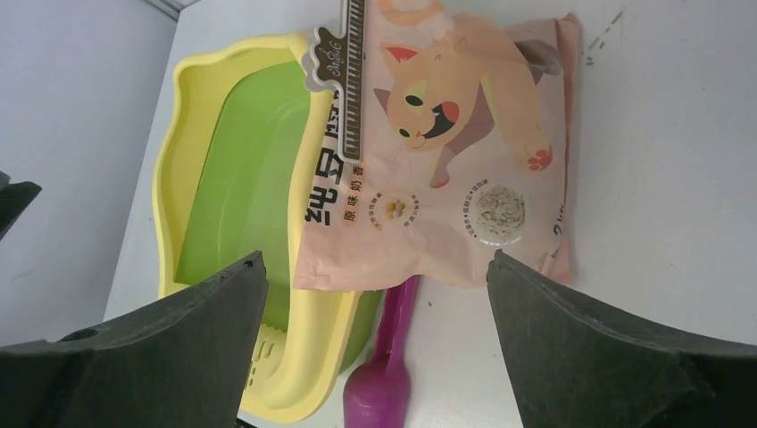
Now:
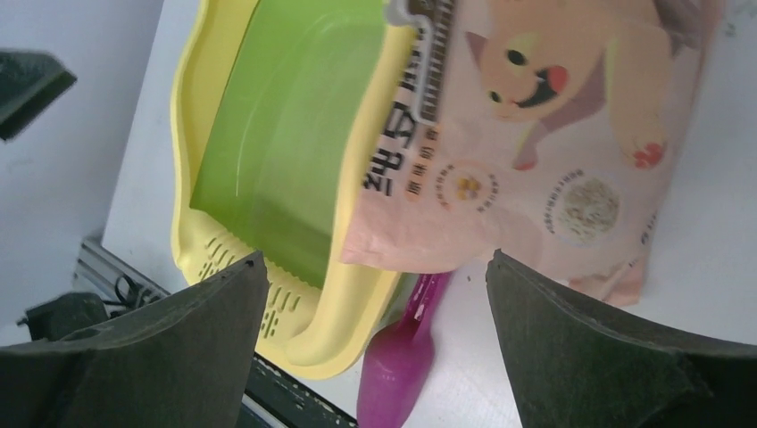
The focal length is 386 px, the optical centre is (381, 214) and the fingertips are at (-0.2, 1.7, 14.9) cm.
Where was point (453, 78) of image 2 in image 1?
[368, 124]
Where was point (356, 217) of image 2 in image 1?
[302, 246]
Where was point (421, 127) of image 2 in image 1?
[348, 166]
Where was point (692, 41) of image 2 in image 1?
[551, 70]
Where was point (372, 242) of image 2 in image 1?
[318, 265]
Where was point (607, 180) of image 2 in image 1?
[509, 184]
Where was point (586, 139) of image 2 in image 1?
[486, 155]
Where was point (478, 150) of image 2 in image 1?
[399, 177]
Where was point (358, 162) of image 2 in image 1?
[299, 201]
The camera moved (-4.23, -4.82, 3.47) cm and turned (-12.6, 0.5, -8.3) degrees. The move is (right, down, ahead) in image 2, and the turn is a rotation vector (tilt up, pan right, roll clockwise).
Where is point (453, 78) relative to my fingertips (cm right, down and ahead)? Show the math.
Same point in image 1: (368, 124)
Lens distortion: small
Corrected for the turn = (368, 124) rotated by (12.6, -0.5, 8.3) degrees = (384, 27)
Disparity in x = 384 - 453 = -69 px
Pixels from centre = 384 - 381 = 3 px
Depth = (focal length * move right - pixels from centre * move ahead) / disparity = (386 * (-4.23) - 3 * 3.47) / (-69) = (-1632.78 - 10.41) / (-69) = -1643.19 / (-69) = 23.8 cm
Right of the camera = (x - centre x) * depth / focal length = (453 - 381) * 23.8 / 386 = 4.4 cm
Down from the camera = (y - centre y) * depth / focal length = (78 - 214) * 23.8 / 386 = -8.4 cm
From the fingertips = (right, down, depth) - fingertips = (4.4, -8.4, 23.8) - (-0.2, 1.7, 14.9) = (4.6, -10.1, 8.9) cm
Would closing now pinch that exact spot? no
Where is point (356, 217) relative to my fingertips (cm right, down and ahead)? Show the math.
Same point in image 1: (302, 246)
Lens distortion: small
Corrected for the turn = (302, 246) rotated by (12.6, -0.5, 8.3) degrees = (300, 149)
Disparity in y = 149 - 217 = -68 px
Pixels from centre = 149 - 214 = -65 px
Depth = (focal length * move down - pixels from centre * move ahead) / disparity = (386 * (-4.82) - (-65) * 3.47) / (-68) = (-1860.52 - (-225.55)) / (-68) = -1634.97 / (-68) = 24.0 cm
Right of the camera = (x - centre x) * depth / focal length = (356 - 381) * 24.0 / 386 = -1.6 cm
Down from the camera = (y - centre y) * depth / focal length = (217 - 214) * 24.0 / 386 = 0.2 cm
From the fingertips = (right, down, depth) - fingertips = (-1.6, 0.2, 24.0) - (-0.2, 1.7, 14.9) = (-1.4, -1.5, 9.1) cm
Would closing now pinch that exact spot? no
